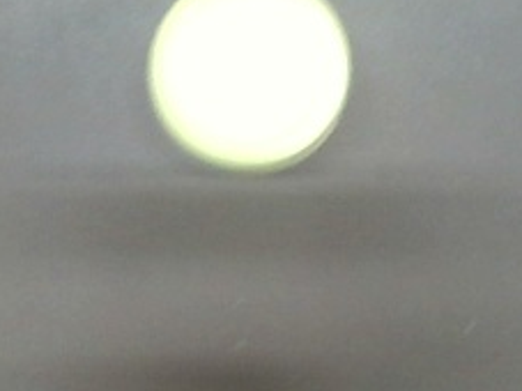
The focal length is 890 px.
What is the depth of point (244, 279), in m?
0.344
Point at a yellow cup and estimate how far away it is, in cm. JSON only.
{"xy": [249, 70], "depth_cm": 25.4}
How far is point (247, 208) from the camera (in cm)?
34.1
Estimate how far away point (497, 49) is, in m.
0.329
